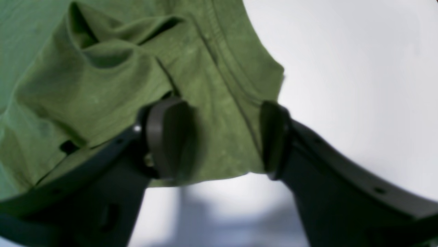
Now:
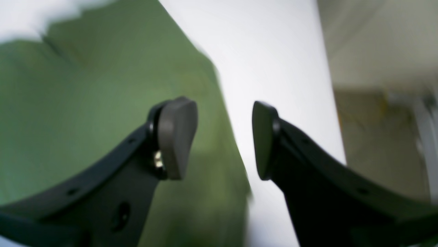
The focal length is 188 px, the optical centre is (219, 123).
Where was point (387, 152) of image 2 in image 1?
out of view
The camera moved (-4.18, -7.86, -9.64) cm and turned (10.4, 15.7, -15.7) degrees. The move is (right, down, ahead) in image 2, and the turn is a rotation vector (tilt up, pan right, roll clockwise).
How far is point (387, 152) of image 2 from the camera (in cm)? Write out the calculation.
In image 1: out of view, so can't triangulate
Depth by eye ≈ 108.2 cm
